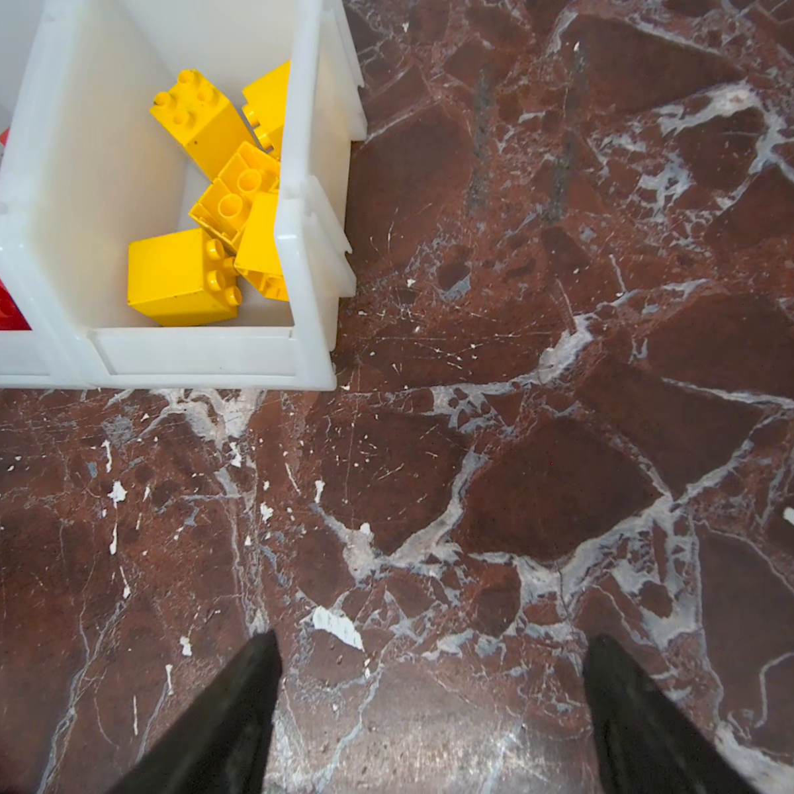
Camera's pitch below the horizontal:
73 deg
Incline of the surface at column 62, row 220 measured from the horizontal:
89 deg
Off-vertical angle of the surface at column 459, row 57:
90 deg
